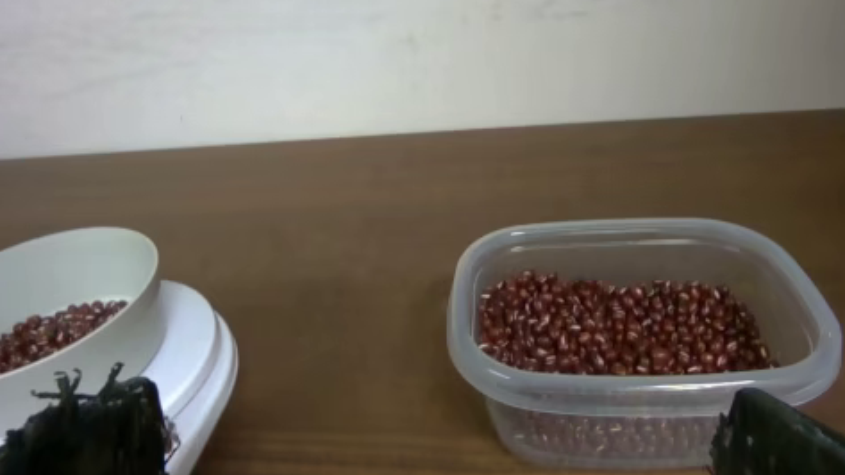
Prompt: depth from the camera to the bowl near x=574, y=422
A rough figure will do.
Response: 24 centimetres

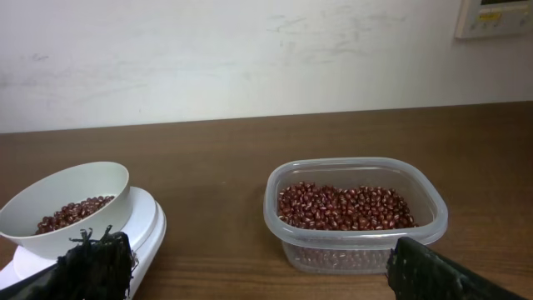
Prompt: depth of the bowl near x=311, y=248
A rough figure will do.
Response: 22 centimetres

